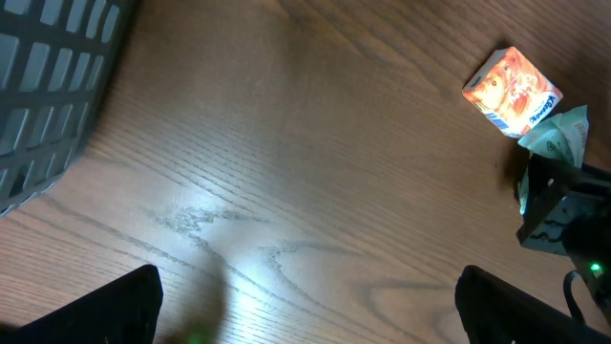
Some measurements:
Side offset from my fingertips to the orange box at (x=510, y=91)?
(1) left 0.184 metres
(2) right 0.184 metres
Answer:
2
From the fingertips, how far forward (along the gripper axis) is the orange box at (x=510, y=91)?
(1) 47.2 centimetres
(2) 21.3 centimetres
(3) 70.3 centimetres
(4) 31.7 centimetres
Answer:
2
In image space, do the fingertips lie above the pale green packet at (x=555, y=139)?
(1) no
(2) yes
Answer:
1
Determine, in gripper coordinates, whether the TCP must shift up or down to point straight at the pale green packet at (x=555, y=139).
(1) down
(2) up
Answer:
1
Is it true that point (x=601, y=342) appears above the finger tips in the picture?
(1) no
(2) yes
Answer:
1
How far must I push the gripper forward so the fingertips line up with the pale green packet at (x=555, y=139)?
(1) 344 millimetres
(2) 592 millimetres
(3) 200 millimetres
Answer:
3
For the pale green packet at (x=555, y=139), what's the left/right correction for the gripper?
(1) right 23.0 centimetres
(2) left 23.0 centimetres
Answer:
1
